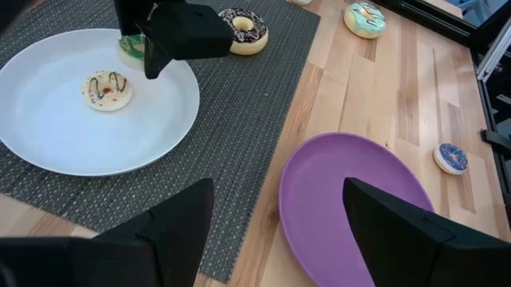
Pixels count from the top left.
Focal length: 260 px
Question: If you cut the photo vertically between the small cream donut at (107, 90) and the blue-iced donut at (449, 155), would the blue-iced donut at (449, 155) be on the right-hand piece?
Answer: yes

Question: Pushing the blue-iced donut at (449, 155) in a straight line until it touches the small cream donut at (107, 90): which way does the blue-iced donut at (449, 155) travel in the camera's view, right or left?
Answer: left

